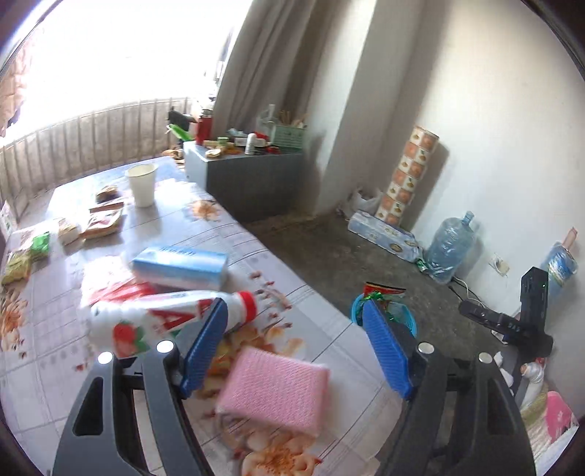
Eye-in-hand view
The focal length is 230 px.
Operator: Which lies at a shorter distance from the camera: the pink sponge at <274, 388> or the red cap at <248, 306>? Answer in a sentence.
Robot: In the depth comparison of the pink sponge at <274, 388> and the red cap at <248, 306>, the closer one is the pink sponge.
Operator: Where along the depth axis is pixel <335, 354>, counting from the camera? A rough figure will do. Answer in a sentence.
Robot: Pixel <335, 354> lies at roughly 271 mm from the camera.
Operator: Distance between the red cap at <248, 306> and the white paper cup at <142, 183> please
A rough figure will do. Answer in a sentence.
Robot: Measured point to point, the red cap at <248, 306> and the white paper cup at <142, 183> are 353 mm apart.
Operator: What's the distance to the white paper cup at <142, 183> from the camera position? A rough figure will do. Answer in a sentence.
Robot: The white paper cup at <142, 183> is at a depth of 383 mm.
Operator: Is the blue tissue pack at <179, 267> nearer to the camera than pixel <223, 178>, or the other way round? Answer in a sentence.
Robot: Depth-wise, of pixel <223, 178> and the blue tissue pack at <179, 267>, the nearer is the blue tissue pack at <179, 267>.
Operator: What's the distance from my viewpoint to pixel <278, 120>? A rough figure will do. Answer in a sentence.
Robot: The z-distance from the camera to pixel <278, 120> is 1093 mm.
Operator: which one is more distant pixel <178, 91> or pixel <243, 279>
Answer in a sentence.
Robot: In this photo, of pixel <178, 91> and pixel <243, 279>, the more distant one is pixel <178, 91>.
Operator: Distance, the pink sponge at <274, 388> to pixel <243, 279>? A rough figure will do. Answer in a sentence.
Robot: Going straight from the pink sponge at <274, 388> to pixel <243, 279> covers 180 mm.
